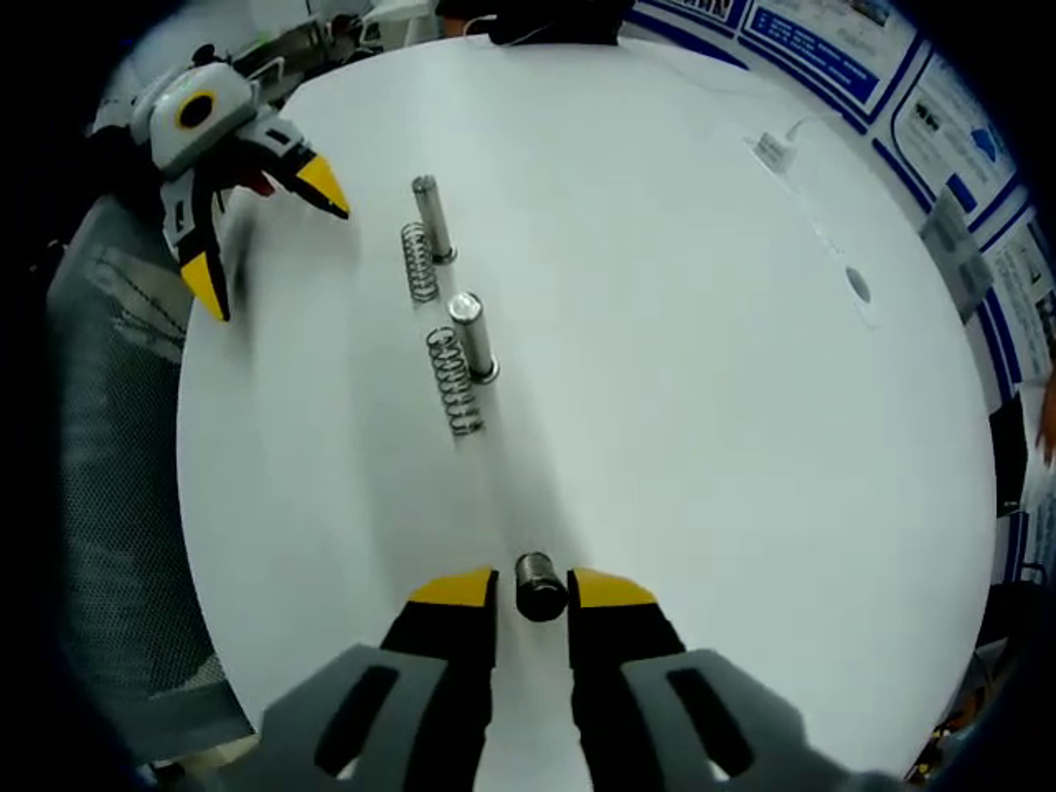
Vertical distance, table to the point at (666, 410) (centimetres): 0.0
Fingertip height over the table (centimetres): 2.1
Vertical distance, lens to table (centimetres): 15.8
